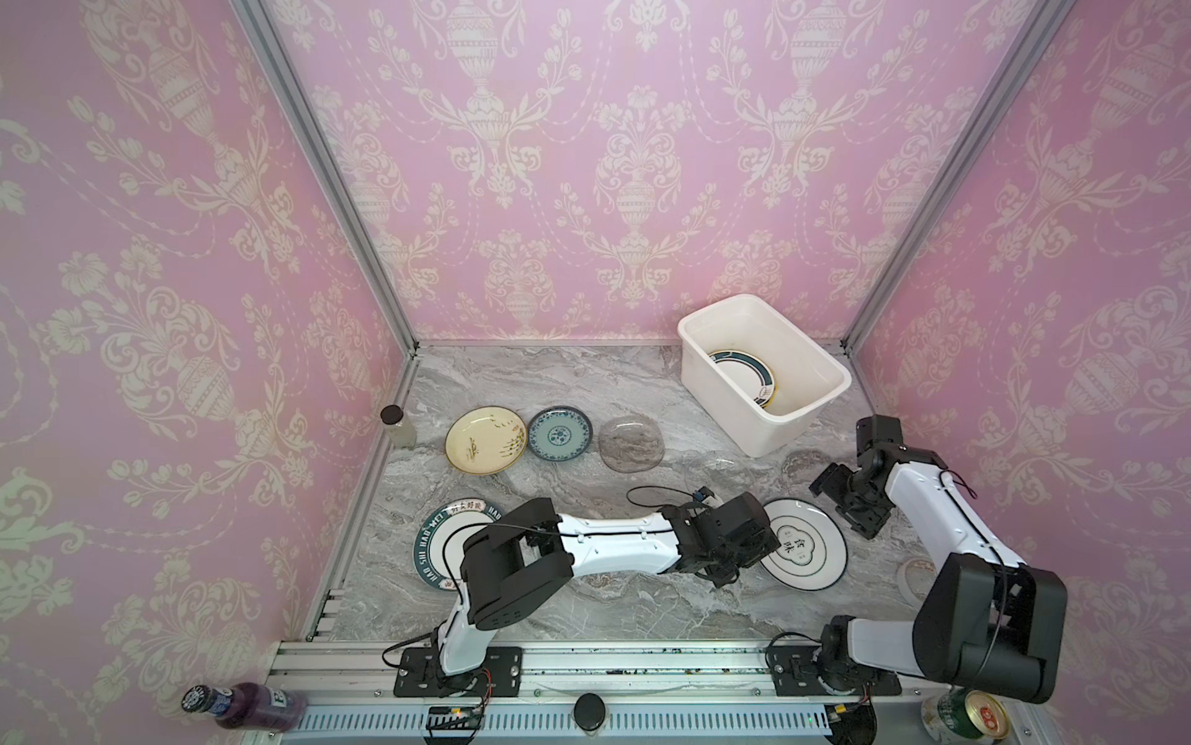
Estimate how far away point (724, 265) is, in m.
1.086
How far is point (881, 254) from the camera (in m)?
1.067
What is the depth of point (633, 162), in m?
0.905
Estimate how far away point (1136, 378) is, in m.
0.607
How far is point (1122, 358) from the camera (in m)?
0.621
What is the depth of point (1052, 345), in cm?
72.0
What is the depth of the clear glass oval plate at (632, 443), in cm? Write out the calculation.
Physical size ≈ 15.3 cm
Edges: (598, 443), (666, 443)
Size in pixels = 666 - 598 = 68 px
Focal length ≈ 460 px
Depth = focal length * physical size / size in pixels = 460 * 15.3 / 68 = 103.5 cm
